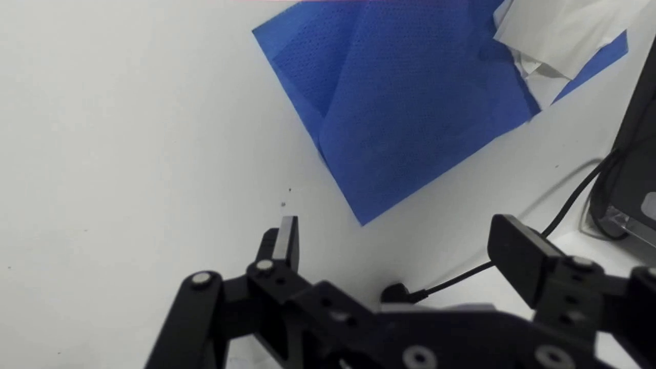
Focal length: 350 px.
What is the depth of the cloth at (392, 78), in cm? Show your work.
Real size: about 20.5 cm
Opposite edges: (306, 127), (493, 22)
Size in the image = sqrt((493 - 306)^2 + (127 - 22)^2) = 214 px
Distance = focal length * real size / size in the image = 350 * 20.5 / 214 = 33.5 cm
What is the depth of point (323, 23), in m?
0.282
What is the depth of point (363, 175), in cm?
37.8
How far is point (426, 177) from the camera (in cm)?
41.5
